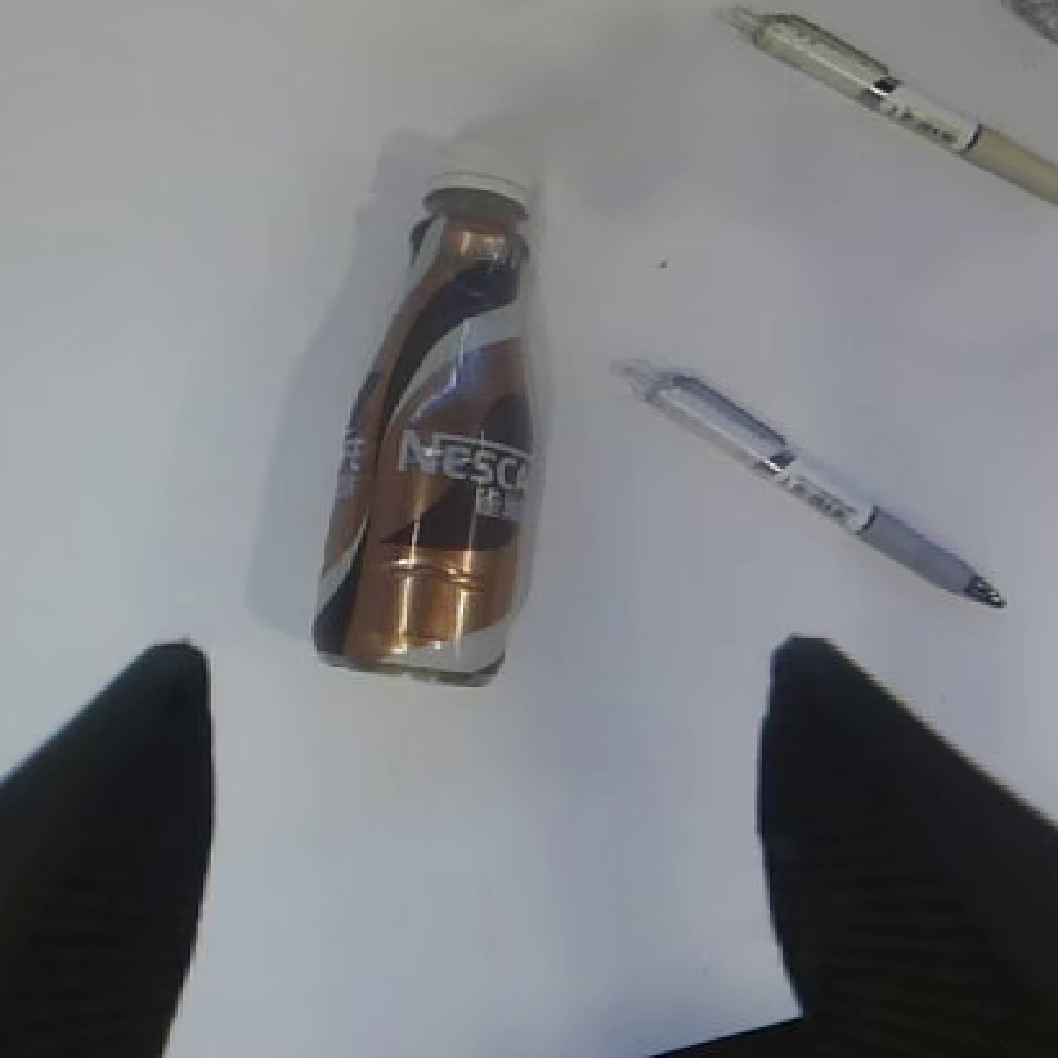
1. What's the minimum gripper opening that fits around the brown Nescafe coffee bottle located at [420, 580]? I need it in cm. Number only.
5.2
